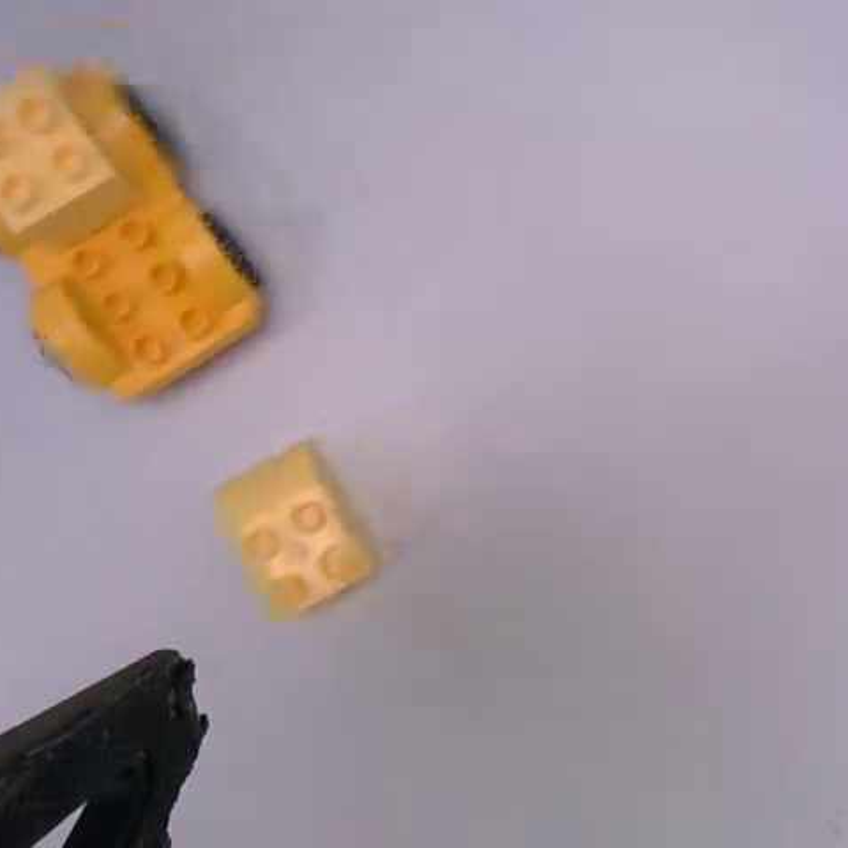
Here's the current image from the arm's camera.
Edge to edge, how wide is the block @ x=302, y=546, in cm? roughly 3 cm
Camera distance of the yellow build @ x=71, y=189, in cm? roughly 19 cm
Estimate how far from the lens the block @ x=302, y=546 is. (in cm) roughly 20 cm
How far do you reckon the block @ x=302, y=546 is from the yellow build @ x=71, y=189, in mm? roughly 117 mm
